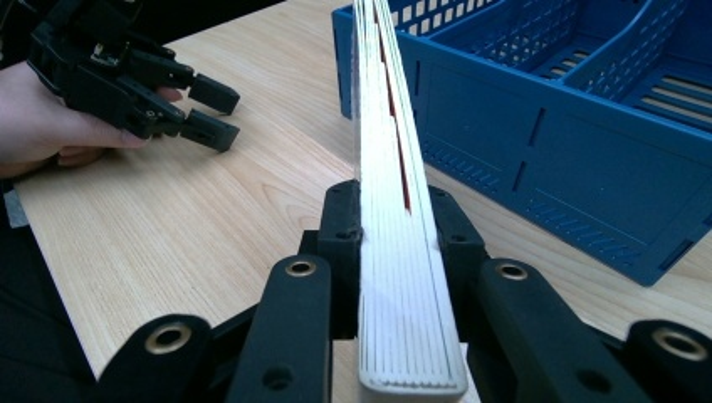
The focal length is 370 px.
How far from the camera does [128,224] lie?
0.834 ft

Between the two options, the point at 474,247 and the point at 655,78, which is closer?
the point at 474,247

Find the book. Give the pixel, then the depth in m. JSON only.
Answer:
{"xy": [395, 168], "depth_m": 0.099}

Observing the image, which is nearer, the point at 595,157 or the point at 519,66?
the point at 595,157

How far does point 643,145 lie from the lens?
162 millimetres

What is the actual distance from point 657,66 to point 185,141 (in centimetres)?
43.8

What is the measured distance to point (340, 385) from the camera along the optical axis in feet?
0.567

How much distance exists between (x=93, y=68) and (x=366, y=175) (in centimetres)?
24.0

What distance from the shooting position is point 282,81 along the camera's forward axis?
0.378 m

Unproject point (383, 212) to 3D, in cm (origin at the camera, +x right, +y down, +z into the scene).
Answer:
(0.7, 0.3, 8.7)

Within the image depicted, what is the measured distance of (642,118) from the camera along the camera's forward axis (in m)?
0.156

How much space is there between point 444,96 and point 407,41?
0.135 feet

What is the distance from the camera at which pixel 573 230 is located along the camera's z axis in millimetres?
212

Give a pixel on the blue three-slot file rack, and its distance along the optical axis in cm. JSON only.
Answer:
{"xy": [571, 143], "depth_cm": 18.5}

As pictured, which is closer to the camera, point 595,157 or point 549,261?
point 595,157

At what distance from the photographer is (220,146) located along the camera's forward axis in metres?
0.292

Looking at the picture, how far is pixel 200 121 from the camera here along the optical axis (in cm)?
27.3

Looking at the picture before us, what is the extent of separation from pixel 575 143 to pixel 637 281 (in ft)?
0.284

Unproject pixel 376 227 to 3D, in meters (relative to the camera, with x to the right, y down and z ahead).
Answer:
(0.005, 0.006, 0.084)
